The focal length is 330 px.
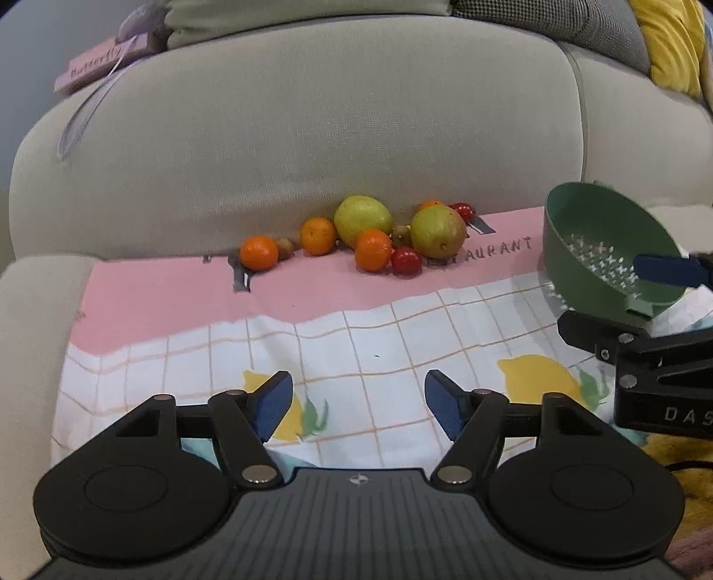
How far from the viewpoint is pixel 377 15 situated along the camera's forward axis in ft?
1.064

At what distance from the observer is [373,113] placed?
35.1cm

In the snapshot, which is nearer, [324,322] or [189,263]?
[324,322]

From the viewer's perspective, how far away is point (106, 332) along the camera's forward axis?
0.261 metres

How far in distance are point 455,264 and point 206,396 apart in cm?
27.7

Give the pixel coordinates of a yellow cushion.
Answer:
(672, 40)

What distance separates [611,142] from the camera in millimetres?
406

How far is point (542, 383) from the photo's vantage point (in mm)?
252

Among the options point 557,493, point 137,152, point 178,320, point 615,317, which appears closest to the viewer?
point 557,493

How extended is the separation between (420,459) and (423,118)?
14.35 inches

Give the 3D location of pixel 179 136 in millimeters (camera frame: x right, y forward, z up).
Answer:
(-215, 320, 187)

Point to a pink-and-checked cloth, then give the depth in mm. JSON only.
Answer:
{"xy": [311, 285], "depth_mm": 337}

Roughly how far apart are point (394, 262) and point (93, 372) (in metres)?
0.320

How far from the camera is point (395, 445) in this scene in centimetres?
22.8

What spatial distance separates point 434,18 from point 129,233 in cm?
50.3

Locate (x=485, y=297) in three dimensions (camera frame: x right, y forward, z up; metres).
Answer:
(0.125, 0.317, -0.003)

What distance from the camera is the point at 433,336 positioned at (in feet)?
0.950

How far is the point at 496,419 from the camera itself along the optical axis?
0.261 ft

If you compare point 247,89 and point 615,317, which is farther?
point 247,89
